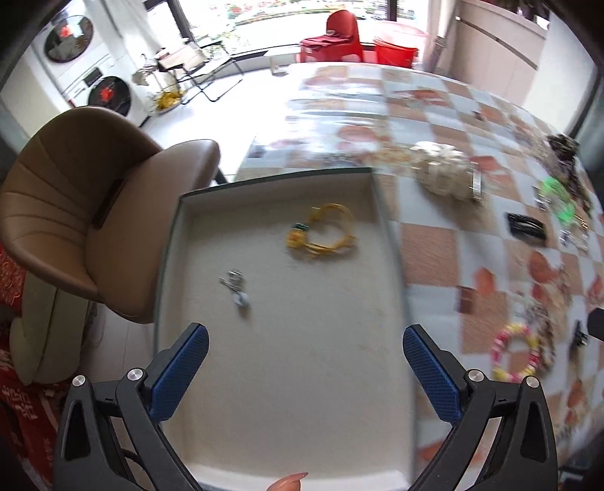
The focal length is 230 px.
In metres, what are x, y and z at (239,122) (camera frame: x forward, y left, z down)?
(1.231, 0.402, -0.841)

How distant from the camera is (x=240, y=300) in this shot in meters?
0.203

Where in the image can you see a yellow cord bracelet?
[325,236]

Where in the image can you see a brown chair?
(94, 211)

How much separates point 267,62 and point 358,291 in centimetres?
224.2

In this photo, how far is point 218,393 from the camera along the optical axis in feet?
0.574

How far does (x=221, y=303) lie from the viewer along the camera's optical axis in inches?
8.18

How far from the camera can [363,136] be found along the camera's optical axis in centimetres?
27.7

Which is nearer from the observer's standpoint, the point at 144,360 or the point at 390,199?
the point at 390,199

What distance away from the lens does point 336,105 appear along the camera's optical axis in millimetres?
311

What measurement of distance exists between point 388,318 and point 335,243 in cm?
8.2

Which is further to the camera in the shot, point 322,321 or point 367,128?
point 367,128

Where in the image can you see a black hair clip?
(524, 224)

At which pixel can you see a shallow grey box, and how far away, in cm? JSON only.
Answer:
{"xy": [393, 249], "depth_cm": 17.8}

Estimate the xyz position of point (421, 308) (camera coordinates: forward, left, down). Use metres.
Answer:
(0.188, -0.105, 0.045)

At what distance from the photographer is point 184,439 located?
0.157 m

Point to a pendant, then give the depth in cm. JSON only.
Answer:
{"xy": [235, 289], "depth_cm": 21.0}

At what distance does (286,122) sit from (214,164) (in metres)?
0.288

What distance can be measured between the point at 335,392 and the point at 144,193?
23.48 inches

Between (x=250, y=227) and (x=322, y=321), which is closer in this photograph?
(x=322, y=321)

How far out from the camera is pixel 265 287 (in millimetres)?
208

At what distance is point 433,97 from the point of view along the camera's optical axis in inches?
11.81

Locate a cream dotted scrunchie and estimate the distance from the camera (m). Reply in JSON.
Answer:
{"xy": [444, 171], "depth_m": 0.203}
